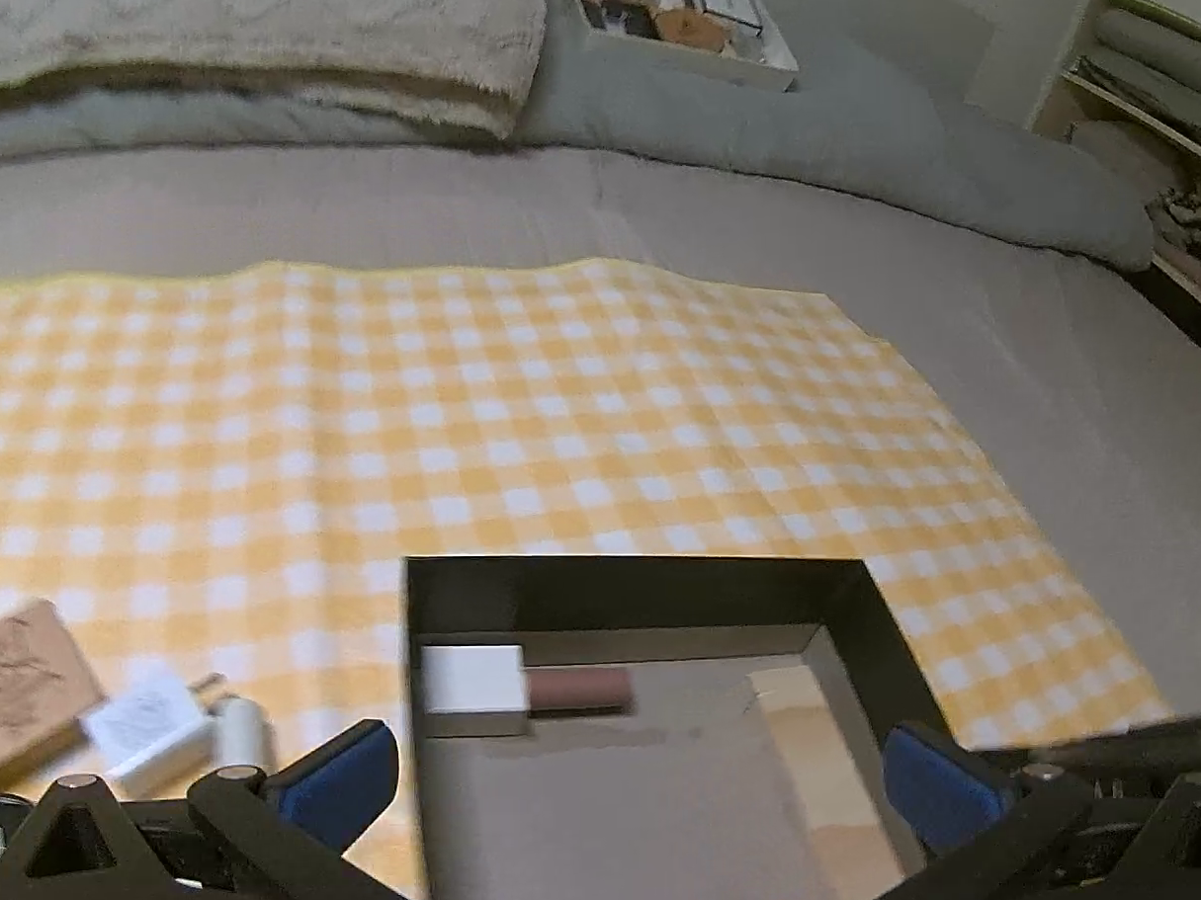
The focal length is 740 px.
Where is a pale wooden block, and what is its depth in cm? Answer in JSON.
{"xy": [826, 782], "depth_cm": 28.7}
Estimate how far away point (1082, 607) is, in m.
0.447
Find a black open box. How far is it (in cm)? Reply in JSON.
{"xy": [643, 570], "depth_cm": 29.1}
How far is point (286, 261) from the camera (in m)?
0.491
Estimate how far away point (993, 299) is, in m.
0.825
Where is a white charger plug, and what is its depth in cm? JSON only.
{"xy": [148, 725], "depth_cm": 22.1}
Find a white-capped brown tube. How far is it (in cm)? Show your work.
Pixel: (578, 690)
Edges: (528, 693), (634, 691)
Size in pixels = √((634 − 528)² + (693 − 691)²) = 106 px
Real size ≈ 4.3 cm
Depth = focal length × real size / size in pixels = 740 × 4.3 / 106 = 30.0 cm
